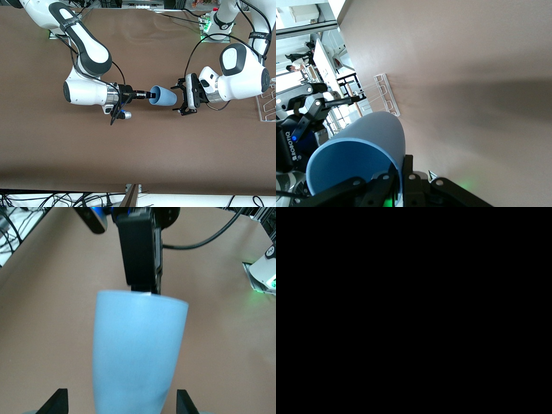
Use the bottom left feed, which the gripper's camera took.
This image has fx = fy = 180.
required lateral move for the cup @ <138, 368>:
Right.
